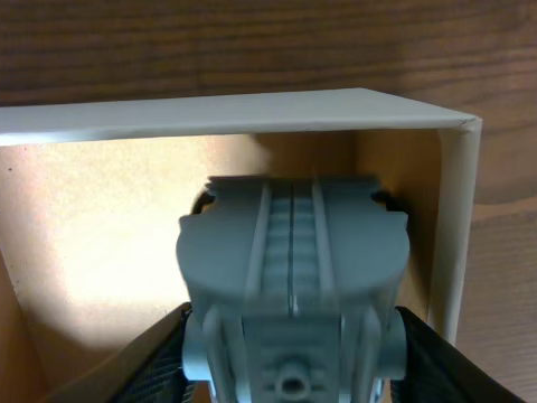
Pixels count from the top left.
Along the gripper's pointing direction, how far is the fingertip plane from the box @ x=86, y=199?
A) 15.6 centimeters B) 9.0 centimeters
B

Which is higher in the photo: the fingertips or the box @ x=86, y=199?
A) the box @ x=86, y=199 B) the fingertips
A

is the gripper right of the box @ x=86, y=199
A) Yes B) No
A

